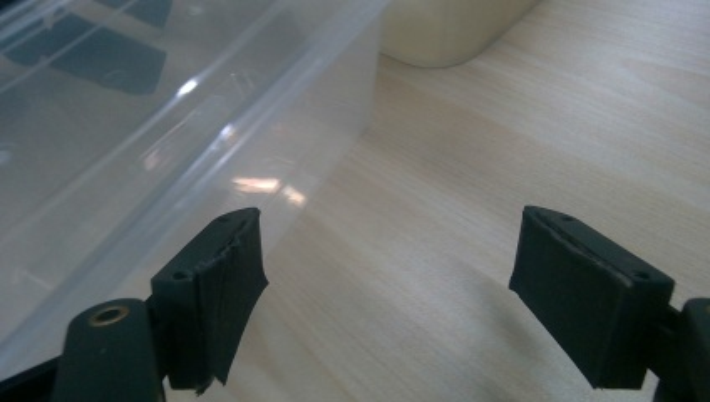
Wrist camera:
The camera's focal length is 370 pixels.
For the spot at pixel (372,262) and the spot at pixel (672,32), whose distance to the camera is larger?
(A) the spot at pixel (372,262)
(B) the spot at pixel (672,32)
B
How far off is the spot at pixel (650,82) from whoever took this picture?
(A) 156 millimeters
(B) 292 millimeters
A
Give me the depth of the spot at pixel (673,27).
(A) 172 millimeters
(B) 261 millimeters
A
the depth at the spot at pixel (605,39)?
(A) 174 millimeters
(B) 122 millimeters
A
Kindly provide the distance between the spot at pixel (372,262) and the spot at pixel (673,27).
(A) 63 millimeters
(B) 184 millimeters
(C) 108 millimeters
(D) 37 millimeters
B
